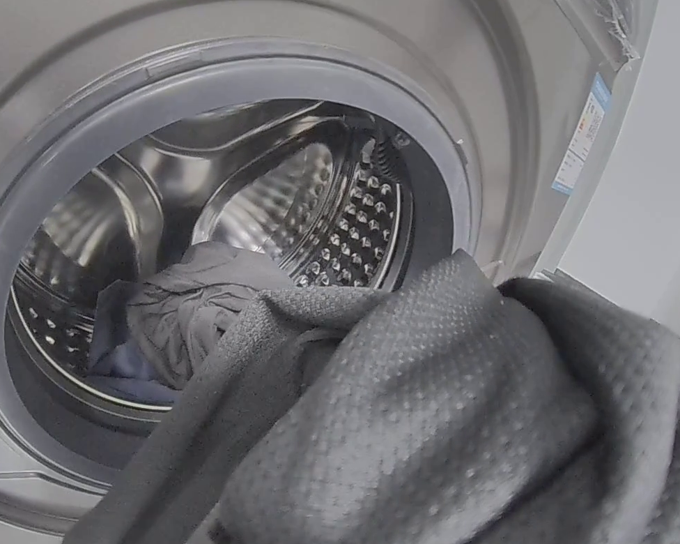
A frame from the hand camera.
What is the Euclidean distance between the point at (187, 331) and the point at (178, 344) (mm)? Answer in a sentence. My estimate is 17 mm.
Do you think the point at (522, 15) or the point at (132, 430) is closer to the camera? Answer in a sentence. The point at (522, 15) sits closer.
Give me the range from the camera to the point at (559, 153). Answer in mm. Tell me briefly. Close to 272 mm.
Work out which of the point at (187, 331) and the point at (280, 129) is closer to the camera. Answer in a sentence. It's the point at (187, 331).
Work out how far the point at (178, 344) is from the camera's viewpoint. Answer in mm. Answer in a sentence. Its depth is about 324 mm.
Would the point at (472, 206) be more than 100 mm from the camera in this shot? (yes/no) Yes
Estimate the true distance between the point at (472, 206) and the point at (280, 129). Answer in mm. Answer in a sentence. The distance is about 289 mm.
